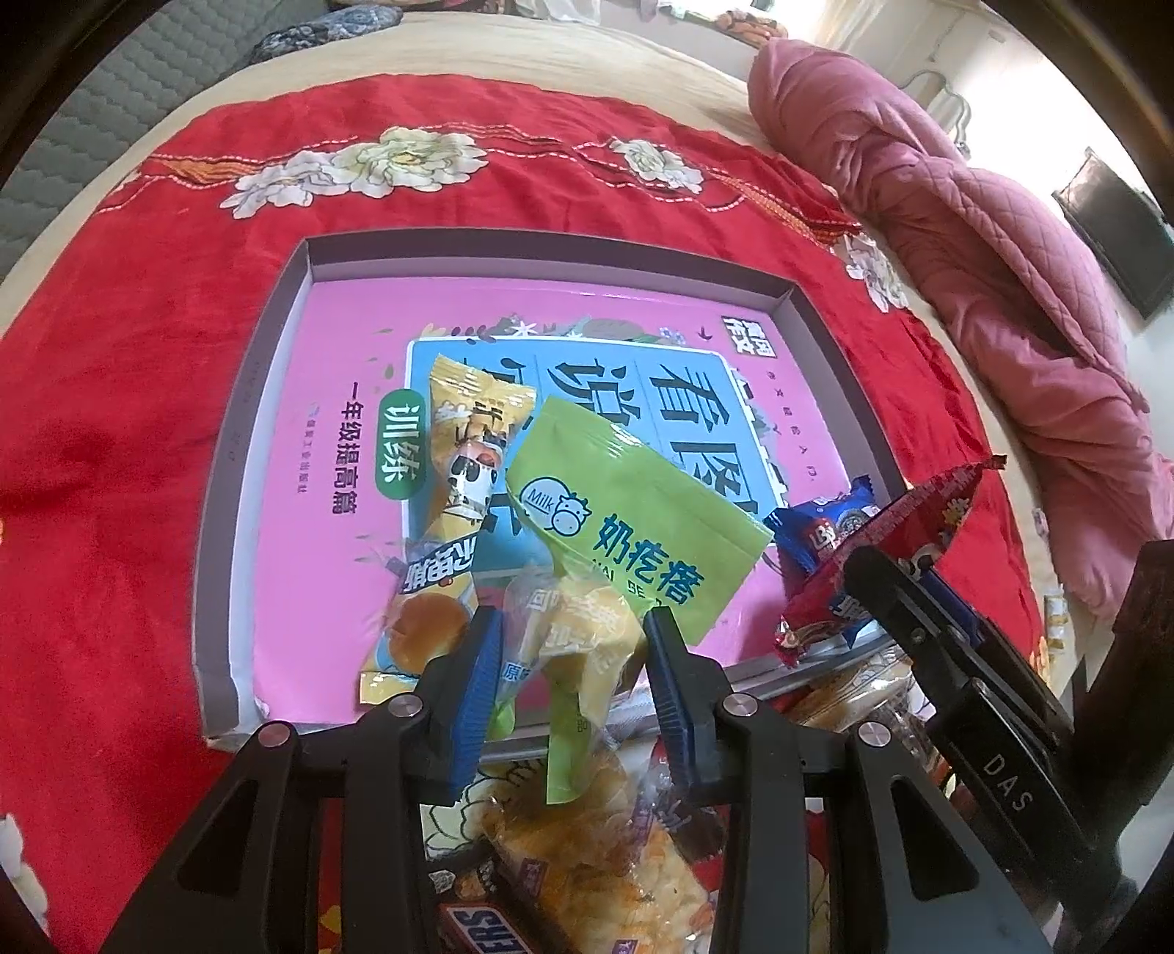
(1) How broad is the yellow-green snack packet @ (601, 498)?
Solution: 1.4 inches
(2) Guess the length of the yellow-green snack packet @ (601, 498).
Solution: 2.9 inches
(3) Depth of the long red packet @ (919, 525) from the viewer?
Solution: 4.8 inches
